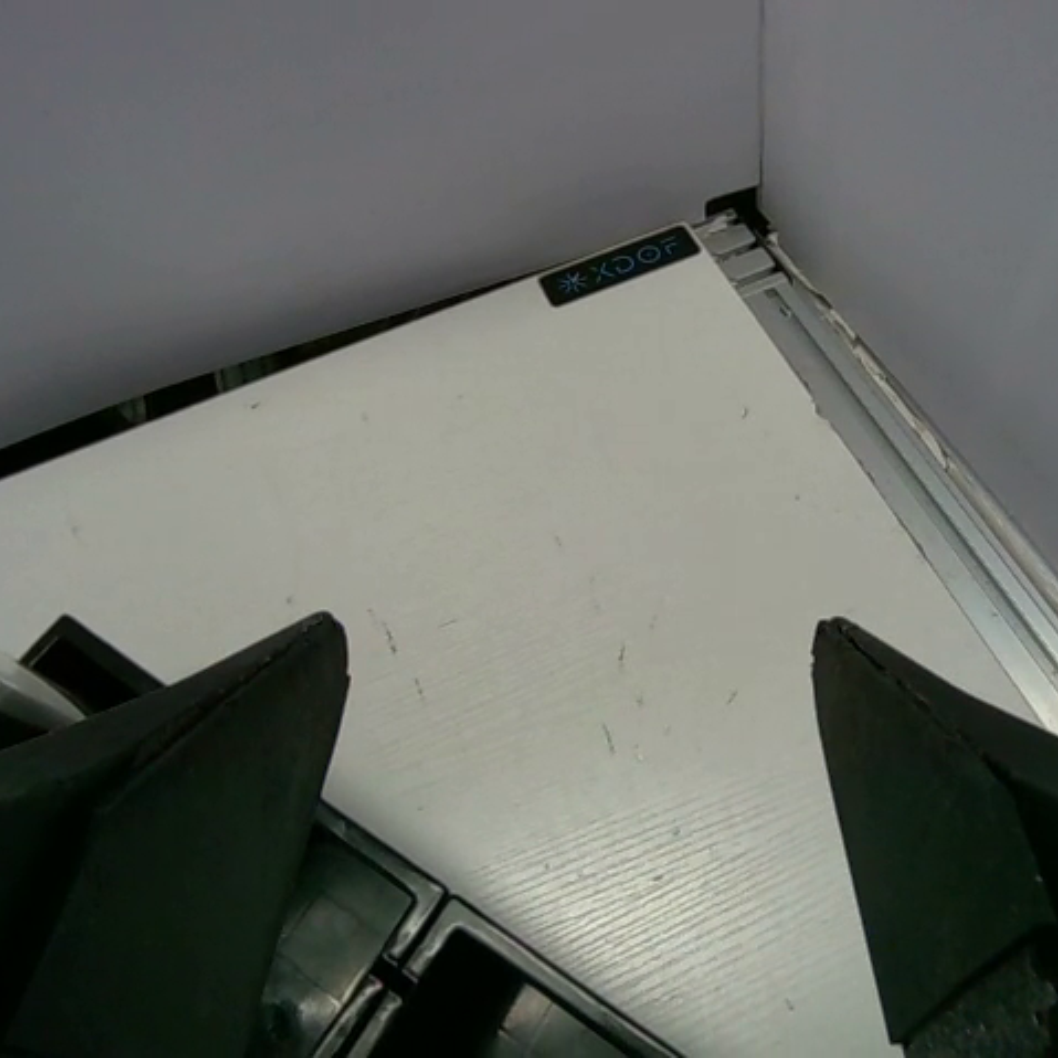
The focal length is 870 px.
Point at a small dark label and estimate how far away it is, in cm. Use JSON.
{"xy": [601, 272], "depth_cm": 59.5}
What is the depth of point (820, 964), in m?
0.360
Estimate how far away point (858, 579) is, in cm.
44.9
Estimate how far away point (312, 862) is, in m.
0.410
